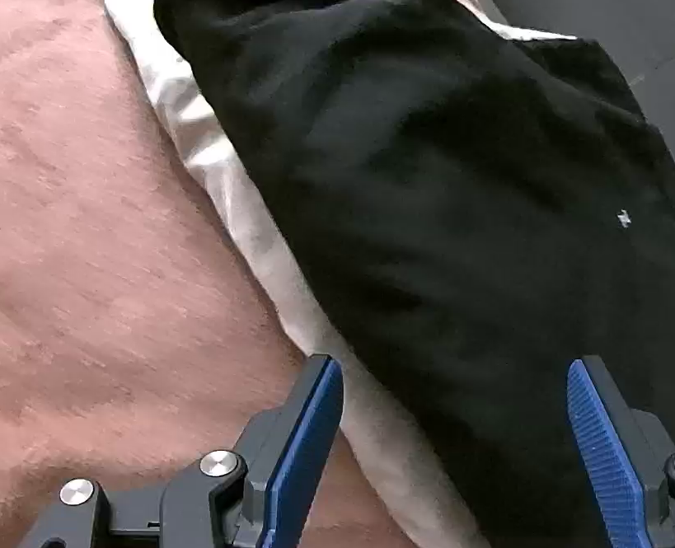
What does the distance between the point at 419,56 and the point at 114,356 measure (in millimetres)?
155

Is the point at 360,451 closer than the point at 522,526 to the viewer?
No

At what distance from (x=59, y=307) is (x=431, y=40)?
170 millimetres

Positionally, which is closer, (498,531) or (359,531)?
(498,531)

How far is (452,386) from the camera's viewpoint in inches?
5.89

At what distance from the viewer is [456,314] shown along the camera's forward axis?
151 millimetres

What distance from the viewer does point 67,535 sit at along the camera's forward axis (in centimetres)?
6.7

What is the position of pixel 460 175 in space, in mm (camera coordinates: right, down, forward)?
(40, -33, 162)

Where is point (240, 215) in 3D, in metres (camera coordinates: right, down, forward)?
(-0.037, -0.021, 0.187)

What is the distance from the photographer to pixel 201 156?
7.91 inches

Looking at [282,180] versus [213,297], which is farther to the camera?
[213,297]

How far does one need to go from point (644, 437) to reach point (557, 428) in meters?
0.072

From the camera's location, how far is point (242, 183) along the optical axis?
184 mm

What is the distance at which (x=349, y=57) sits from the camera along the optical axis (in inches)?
5.95

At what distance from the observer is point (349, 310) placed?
0.158 metres

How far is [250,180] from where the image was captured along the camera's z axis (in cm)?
18.2

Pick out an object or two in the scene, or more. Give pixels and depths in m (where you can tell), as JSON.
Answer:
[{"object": "black garment", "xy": [447, 197], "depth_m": 0.158}, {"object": "white pillow", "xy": [217, 147]}]

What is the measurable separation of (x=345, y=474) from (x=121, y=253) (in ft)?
0.422
